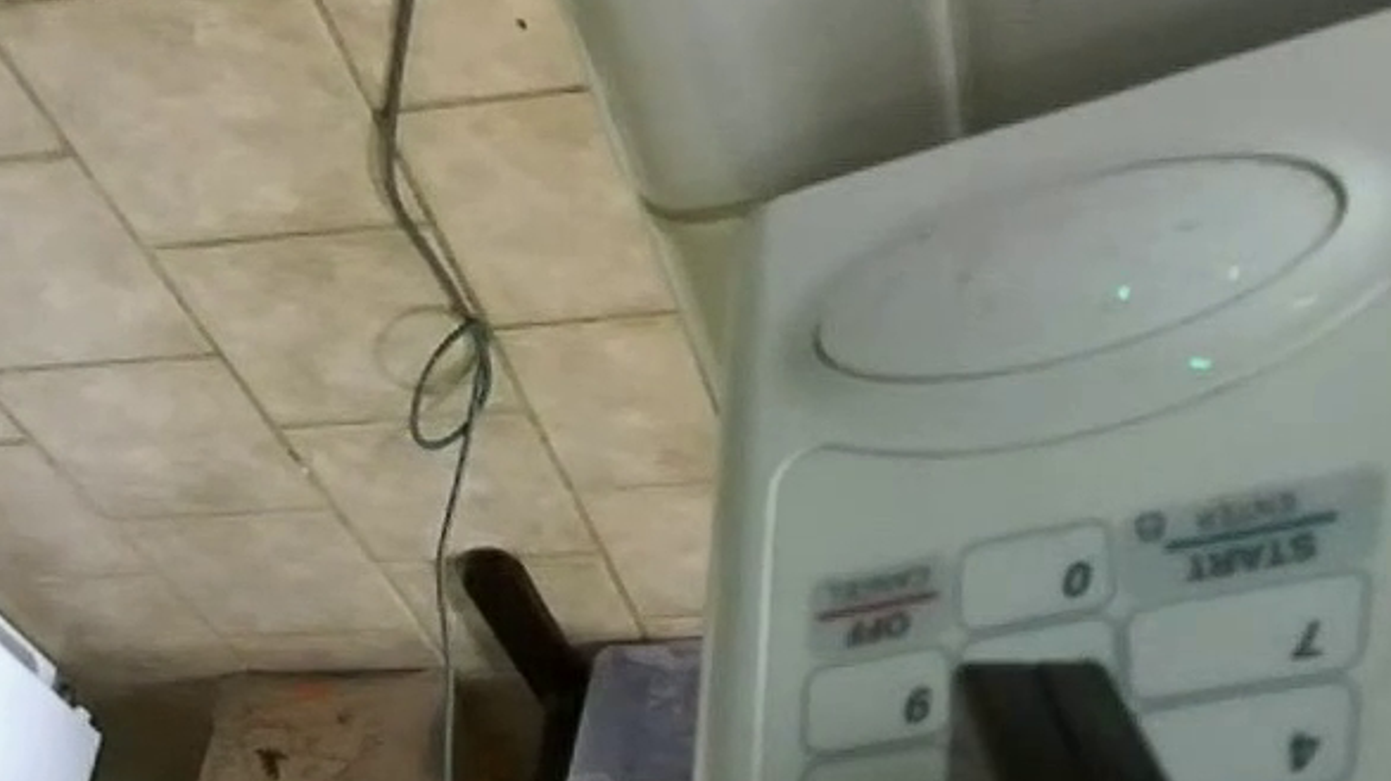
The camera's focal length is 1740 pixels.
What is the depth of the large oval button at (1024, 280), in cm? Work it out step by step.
Actual size: about 6.3 cm
Edge pixels: (820, 327), (1341, 209)
Apparent size = sqrt((1341 - 820)^2 + (327 - 209)^2) = 534 px
Distance from the camera = focal length * actual size / apparent size = 1740 * 6.3 / 534 = 20.5 cm
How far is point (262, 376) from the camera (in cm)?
197.0
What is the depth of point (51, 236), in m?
1.792
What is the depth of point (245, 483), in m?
2.180
